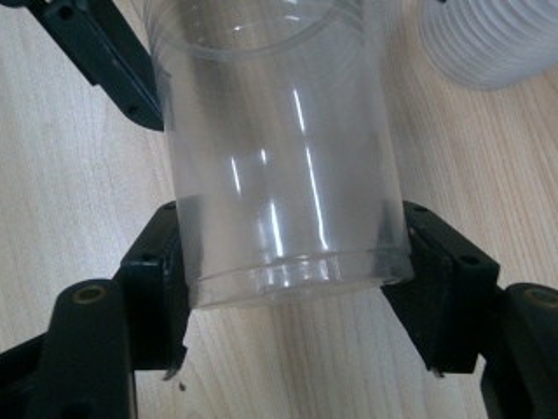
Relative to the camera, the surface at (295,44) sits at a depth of 3.1 inches.
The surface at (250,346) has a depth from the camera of 7.1 inches.
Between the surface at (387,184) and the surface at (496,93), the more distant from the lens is the surface at (496,93).
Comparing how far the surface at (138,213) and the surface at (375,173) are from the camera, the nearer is the surface at (375,173).
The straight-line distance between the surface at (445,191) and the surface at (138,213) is 6.0 inches.
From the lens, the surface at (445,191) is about 7.7 inches away.
